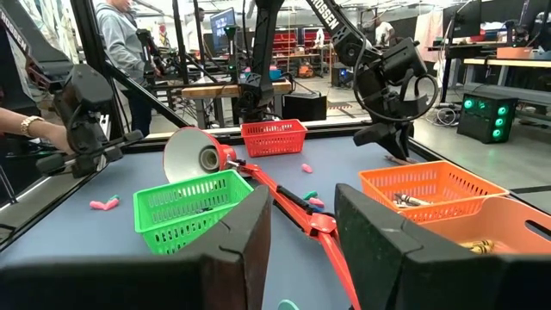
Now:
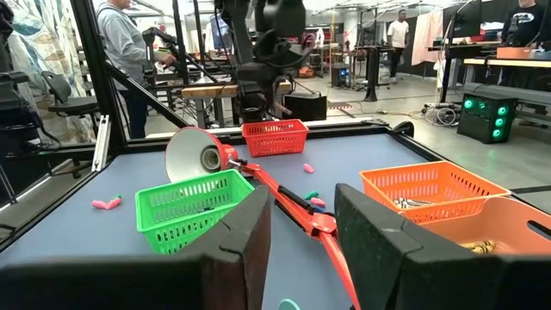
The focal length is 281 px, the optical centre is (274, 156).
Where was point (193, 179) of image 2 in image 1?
[191, 179]
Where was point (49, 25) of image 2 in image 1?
[49, 25]
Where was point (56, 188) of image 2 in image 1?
[56, 188]
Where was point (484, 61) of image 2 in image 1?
[484, 61]
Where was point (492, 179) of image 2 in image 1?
[491, 179]
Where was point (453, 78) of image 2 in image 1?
[453, 78]
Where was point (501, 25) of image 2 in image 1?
[501, 25]
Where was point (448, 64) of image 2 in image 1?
[448, 64]
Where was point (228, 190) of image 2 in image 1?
[227, 191]
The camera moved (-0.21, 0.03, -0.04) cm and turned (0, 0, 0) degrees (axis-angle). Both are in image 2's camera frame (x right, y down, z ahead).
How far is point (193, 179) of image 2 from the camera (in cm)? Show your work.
In image 1: (191, 179)
Lens distortion: small
Without the rotation = (191, 179) rotated by (0, 0, 0) degrees = (191, 179)
Disparity in x = 191 - 193 = -2 px, too small to triangulate
Depth by eye: about 42.7 cm
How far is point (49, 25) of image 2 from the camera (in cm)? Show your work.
In image 1: (49, 25)
Lens distortion: small
Without the rotation = (49, 25) rotated by (0, 0, 0) degrees = (49, 25)
Disparity in x = 49 - 49 = 0 px, too small to triangulate
Depth by eye: about 292.9 cm
